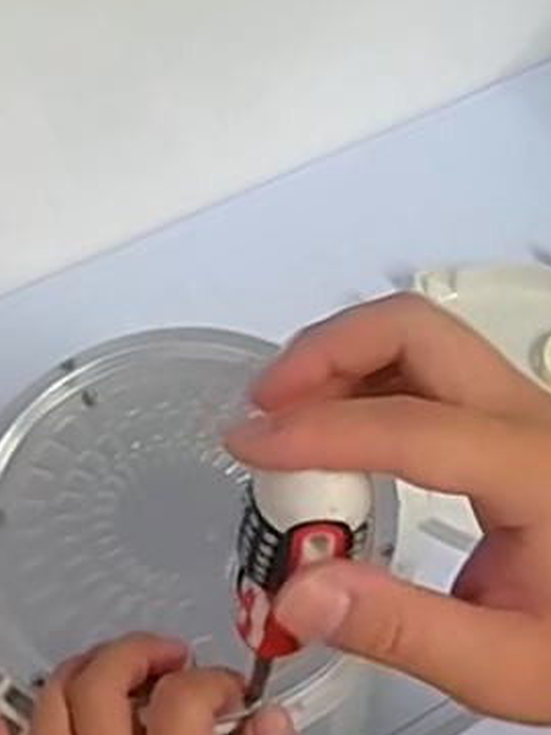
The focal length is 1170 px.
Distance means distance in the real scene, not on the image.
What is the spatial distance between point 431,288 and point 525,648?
0.53 meters

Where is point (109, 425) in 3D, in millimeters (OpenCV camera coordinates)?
(-77, 27, 547)

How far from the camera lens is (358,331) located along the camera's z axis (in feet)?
1.05

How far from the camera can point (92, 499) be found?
0.53 metres

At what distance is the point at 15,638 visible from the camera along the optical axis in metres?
0.49

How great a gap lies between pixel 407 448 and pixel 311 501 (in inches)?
1.16

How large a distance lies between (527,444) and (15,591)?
285mm

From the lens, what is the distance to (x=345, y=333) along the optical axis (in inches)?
12.63

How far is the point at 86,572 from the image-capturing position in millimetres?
513

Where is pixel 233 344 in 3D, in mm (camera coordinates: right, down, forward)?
(-20, -11, 560)

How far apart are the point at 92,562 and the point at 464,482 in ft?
0.87

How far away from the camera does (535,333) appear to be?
0.80 m

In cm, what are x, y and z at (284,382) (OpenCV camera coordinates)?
(0.3, 0.4, 32.6)

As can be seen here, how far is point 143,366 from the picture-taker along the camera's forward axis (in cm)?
57.1

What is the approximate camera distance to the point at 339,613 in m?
0.29

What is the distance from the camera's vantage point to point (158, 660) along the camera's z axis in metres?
0.46
